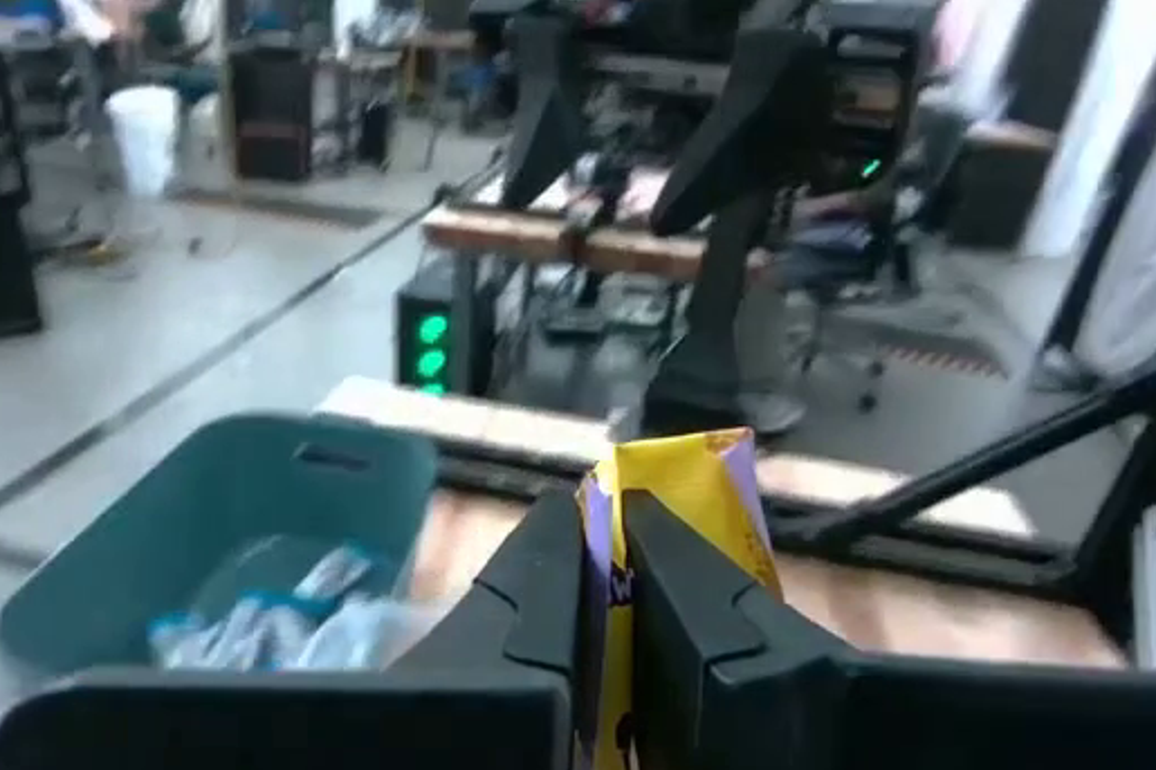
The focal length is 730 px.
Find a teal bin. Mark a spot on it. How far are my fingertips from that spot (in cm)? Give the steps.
Where the fingertips would meet: pixel (595, 530), depth ≈ 11.0 cm
Teal bin: pixel (295, 483), depth ≈ 59.0 cm
Forward = object depth - fingertip depth = 59.0 - 11.0 = 48.0 cm
Right of the fingertips ≈ -19.9 cm
Down from the fingertips ≈ 4.6 cm
Distance = √(forward² + right² + down²) = √(48.0² + (-19.9)² + 4.6²) = 52.2 cm
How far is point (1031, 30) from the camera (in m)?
3.773
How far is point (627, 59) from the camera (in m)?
0.295
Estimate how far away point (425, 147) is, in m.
5.554
